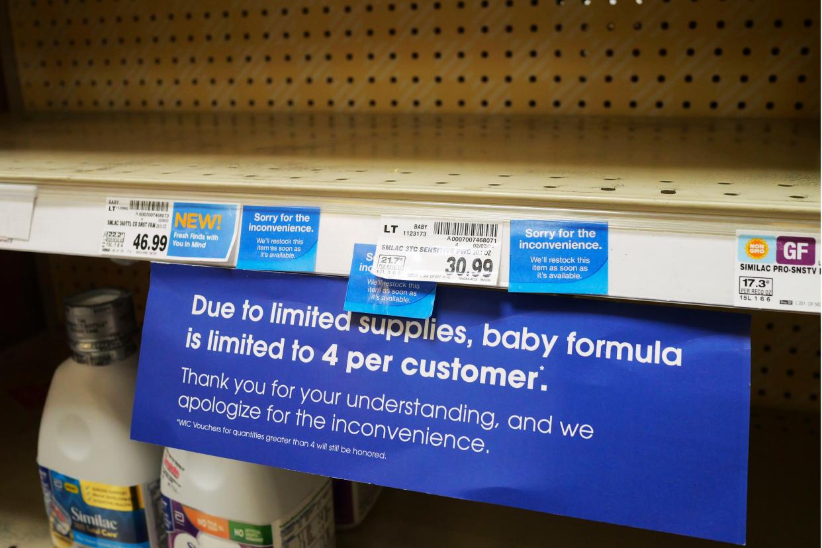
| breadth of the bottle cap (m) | 0.043 |
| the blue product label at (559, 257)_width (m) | 0.040 |
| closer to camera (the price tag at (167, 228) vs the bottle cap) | price tag |
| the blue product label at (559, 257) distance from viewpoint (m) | 0.387 |
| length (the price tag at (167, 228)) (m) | 0.060 |
